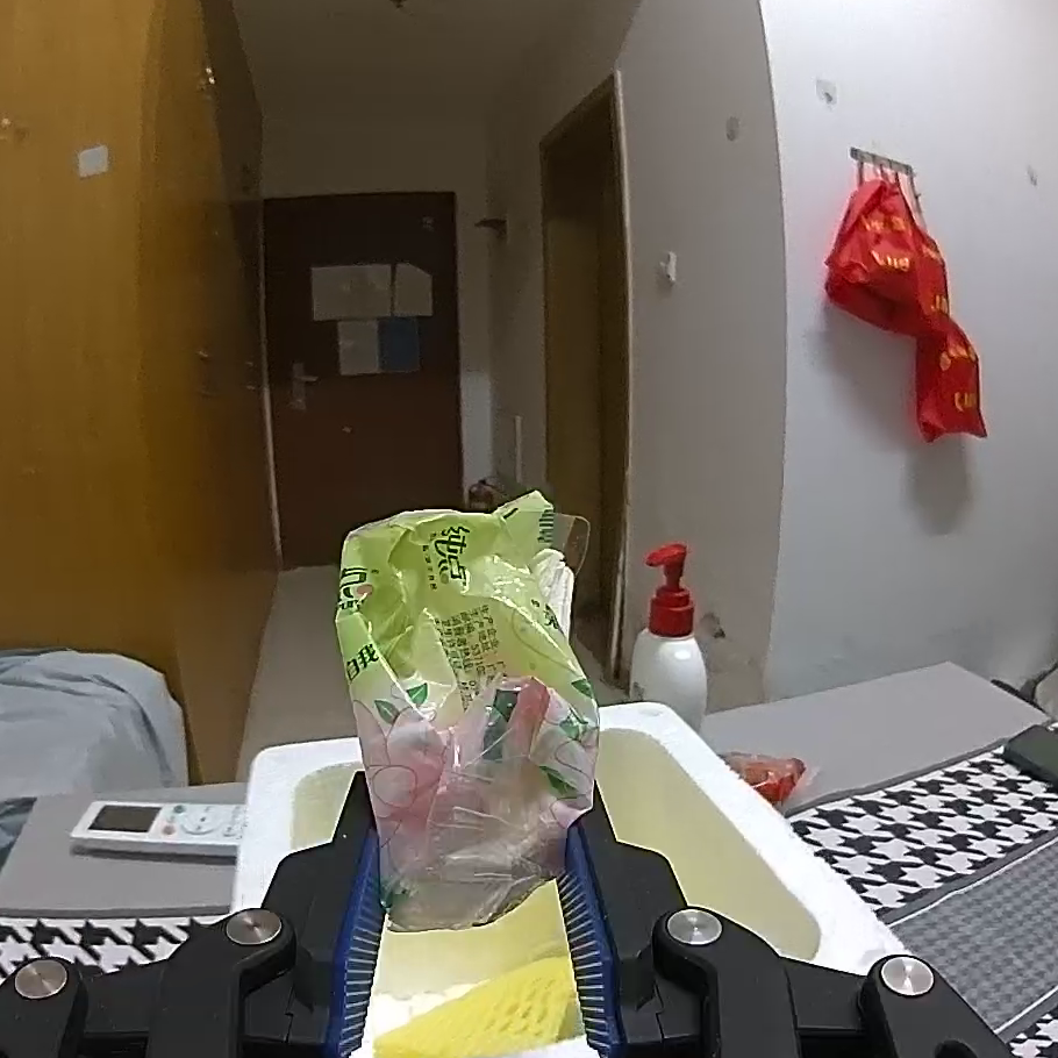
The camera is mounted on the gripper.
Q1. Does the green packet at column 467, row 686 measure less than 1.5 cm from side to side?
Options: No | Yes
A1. No

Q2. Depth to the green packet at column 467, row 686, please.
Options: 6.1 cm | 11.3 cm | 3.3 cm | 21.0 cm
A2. 11.3 cm

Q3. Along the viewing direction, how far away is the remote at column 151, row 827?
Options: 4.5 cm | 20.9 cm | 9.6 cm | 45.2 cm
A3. 45.2 cm

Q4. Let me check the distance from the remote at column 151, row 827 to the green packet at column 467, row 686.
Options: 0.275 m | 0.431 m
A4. 0.431 m

